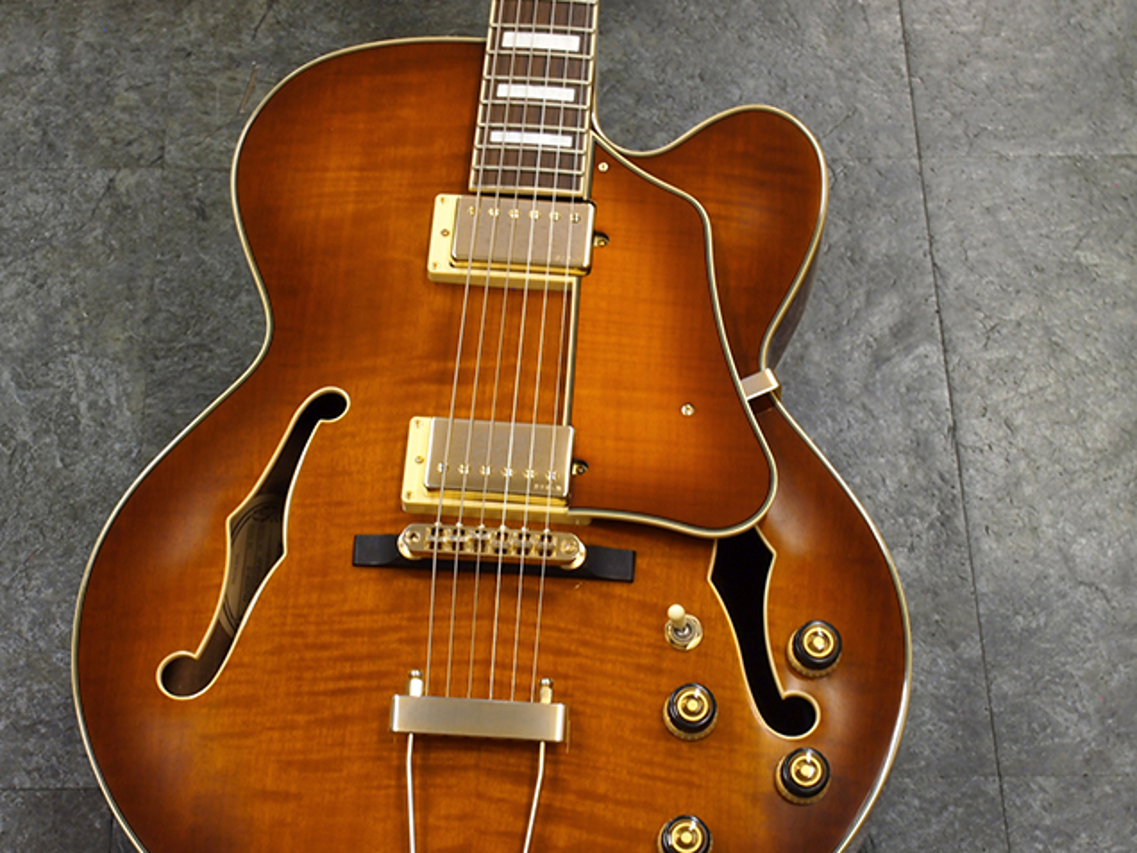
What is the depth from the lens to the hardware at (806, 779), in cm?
157.1
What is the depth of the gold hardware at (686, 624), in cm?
158.3
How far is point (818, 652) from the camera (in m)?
1.583
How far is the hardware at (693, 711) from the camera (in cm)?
157.6
